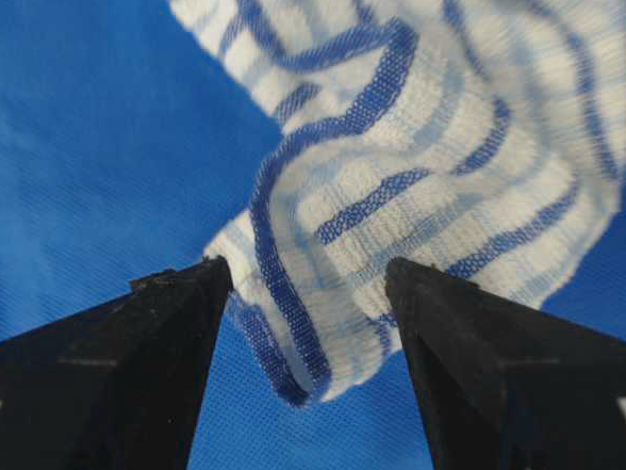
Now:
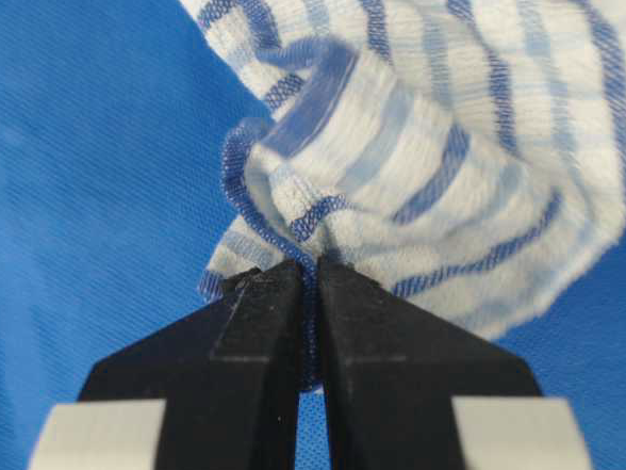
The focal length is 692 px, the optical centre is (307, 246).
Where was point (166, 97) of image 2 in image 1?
[165, 106]
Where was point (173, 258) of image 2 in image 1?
[170, 249]
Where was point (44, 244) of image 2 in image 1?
[53, 237]
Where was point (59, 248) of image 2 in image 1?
[66, 241]
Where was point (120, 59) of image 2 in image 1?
[124, 71]
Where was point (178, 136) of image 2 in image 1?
[176, 140]
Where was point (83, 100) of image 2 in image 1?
[90, 108]
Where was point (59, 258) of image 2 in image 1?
[66, 250]
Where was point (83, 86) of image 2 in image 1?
[90, 96]
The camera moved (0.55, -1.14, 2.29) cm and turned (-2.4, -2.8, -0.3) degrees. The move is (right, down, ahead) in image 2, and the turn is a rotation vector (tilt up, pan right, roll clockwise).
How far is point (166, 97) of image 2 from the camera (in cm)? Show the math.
Match in image 1: (165, 106)
Lens distortion: small
Corrected for the turn = (165, 106) rotated by (2.4, 2.8, 0.3) degrees = (200, 76)
Parallax in x = 200 − 166 = 34 px
Pixels from centre = 200 − 307 = -107 px
Depth = (focal length × move right − pixels from centre × move ahead) / parallax = (692 × 0.55 − (-107) × 2.29) / 34 = (380.6 − (-245.03)) / 34 = 625.63 / 34 = 18.4 cm
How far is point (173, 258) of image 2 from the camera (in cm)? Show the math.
Match in image 1: (170, 249)
Lens distortion: small
Corrected for the turn = (170, 249) rotated by (2.4, 2.8, 0.3) degrees = (205, 219)
Parallax in y = 219 − 258 = -39 px
Pixels from centre = 219 − 246 = -27 px
Depth = (focal length × move down − pixels from centre × move ahead) / parallax = (692 × (-1.14) − (-27) × 2.29) / (-39) = (-788.88 − (-61.83)) / (-39) = -727.05 / (-39) = 18.6 cm
